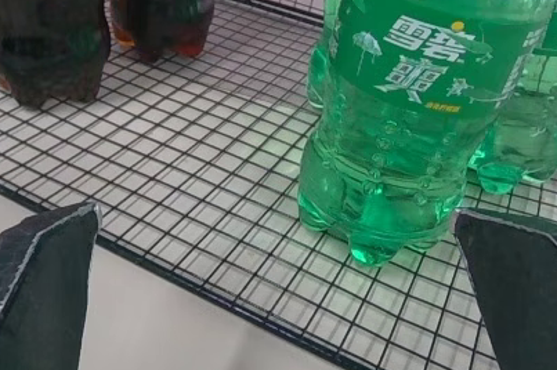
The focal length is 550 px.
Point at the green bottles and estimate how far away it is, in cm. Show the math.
Location: (422, 65)
Endpoints: (337, 21), (524, 64)
Size in the image = √((524 - 337)² + (64 - 21)²) = 192 px
Actual size ≈ 6.0 cm
Distance from the camera = focal length · actual size / size in the image = 550 · 6.0 / 192 = 17.2 cm
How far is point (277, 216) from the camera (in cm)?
24.6
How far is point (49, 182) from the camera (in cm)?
24.4
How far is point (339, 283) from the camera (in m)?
0.216
